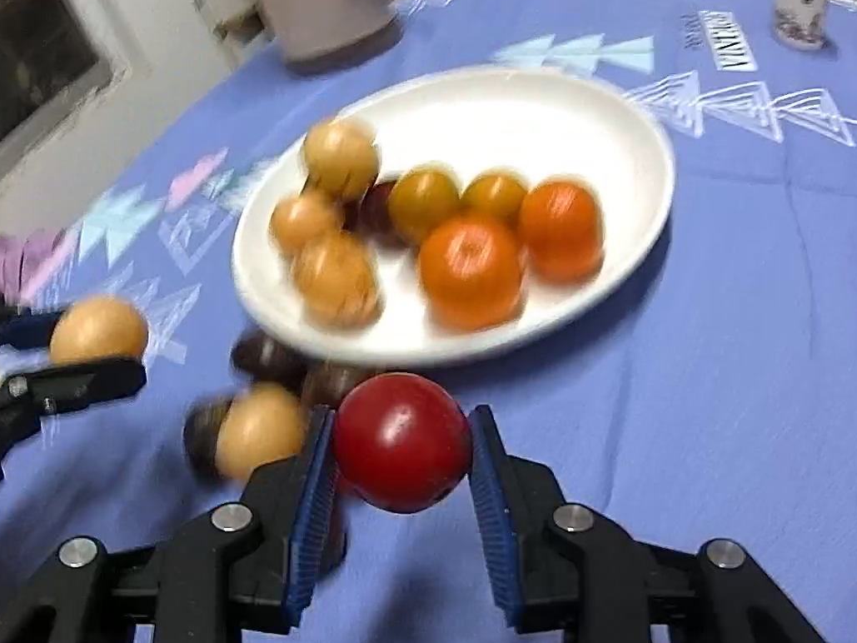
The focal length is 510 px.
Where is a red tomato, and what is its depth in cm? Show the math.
Position in the image: (400, 432)
Opposite edges: (351, 392), (449, 490)
Span in the image = sqrt((449 - 351)^2 + (490 - 392)^2) = 139 px
Real span ≈ 3.1 cm
Distance from the camera = focal length * real span / span in the image = 510 * 3.1 / 139 = 11.4 cm
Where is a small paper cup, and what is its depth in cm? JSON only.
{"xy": [803, 34], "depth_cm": 32.4}
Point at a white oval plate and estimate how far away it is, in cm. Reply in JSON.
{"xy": [539, 124], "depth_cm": 33.0}
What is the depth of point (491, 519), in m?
0.088
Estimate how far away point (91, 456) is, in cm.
26.2
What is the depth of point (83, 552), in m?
0.063
